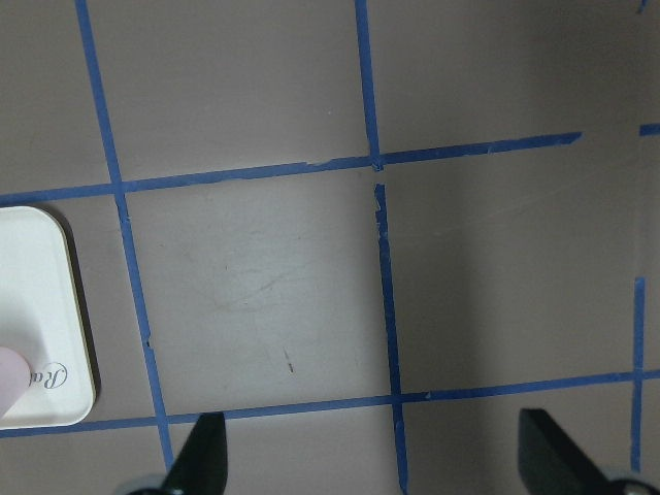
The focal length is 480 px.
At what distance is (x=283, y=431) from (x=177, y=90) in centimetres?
34.7

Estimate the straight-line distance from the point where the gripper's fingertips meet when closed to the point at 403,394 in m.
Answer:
0.34

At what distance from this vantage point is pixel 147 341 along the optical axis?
475 millimetres

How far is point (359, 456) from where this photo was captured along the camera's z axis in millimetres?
498

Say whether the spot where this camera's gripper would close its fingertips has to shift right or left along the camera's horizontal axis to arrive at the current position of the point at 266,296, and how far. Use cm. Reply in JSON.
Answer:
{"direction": "left", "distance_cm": 7.7}

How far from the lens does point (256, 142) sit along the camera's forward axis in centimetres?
43.4

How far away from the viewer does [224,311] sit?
18.42 inches

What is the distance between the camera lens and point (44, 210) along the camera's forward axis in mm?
448

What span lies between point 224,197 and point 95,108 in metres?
0.14

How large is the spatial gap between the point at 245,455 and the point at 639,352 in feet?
1.35

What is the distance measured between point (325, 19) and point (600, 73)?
0.24 m

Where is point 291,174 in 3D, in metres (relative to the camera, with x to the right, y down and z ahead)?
(-0.038, -0.069, 0.440)

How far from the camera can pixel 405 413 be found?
48.7 cm

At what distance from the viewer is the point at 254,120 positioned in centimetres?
43.0

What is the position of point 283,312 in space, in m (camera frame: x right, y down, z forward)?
(-0.049, 0.062, 0.467)

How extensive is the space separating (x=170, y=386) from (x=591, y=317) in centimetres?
42.2

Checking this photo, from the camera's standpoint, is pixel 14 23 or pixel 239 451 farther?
pixel 239 451

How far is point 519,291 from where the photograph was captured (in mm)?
460

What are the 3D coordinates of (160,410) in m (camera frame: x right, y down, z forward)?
(-0.177, 0.166, 0.490)

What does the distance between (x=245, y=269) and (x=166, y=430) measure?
0.635 feet

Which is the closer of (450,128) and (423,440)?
(450,128)

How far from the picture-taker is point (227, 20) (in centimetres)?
41.3

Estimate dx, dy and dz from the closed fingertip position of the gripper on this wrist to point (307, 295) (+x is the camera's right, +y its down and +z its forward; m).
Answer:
(-0.037, -0.013, 0.303)

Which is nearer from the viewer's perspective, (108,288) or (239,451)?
(108,288)

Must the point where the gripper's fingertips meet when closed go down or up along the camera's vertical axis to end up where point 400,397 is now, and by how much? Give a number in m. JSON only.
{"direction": "down", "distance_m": 0.092}
